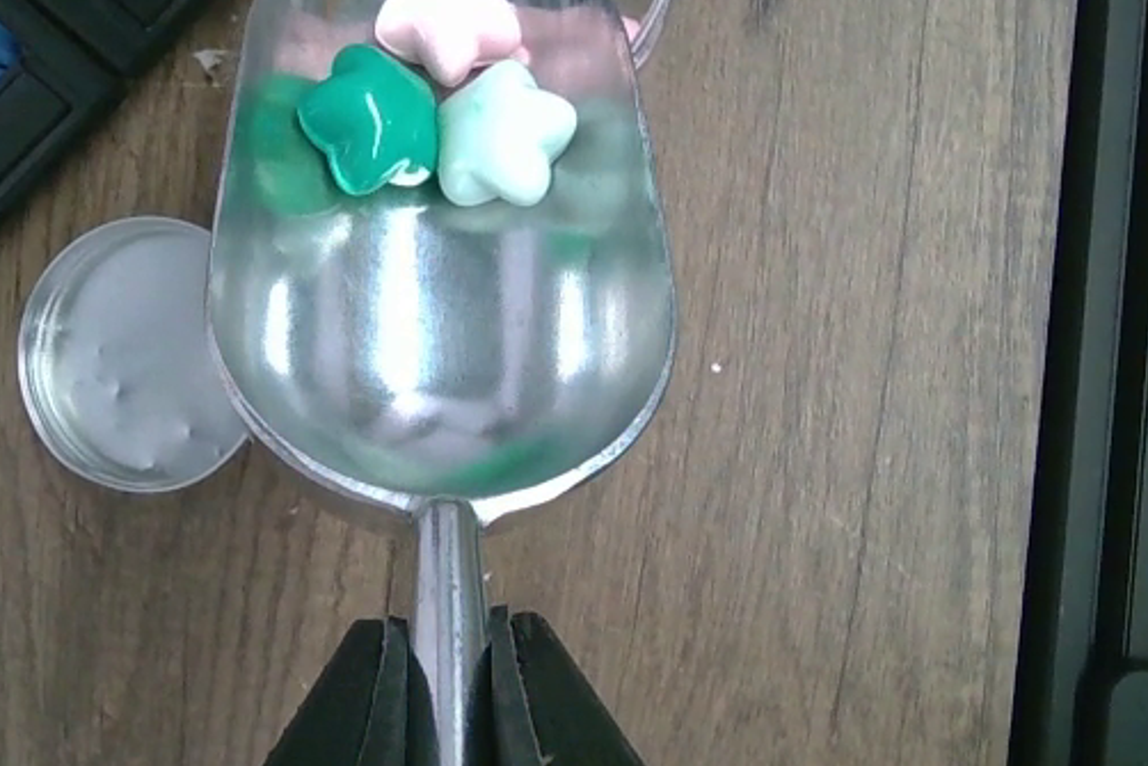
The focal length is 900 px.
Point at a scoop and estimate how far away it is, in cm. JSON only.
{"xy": [444, 360], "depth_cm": 11.5}
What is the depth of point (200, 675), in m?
0.29
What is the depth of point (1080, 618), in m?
0.25
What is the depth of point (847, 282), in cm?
26.3
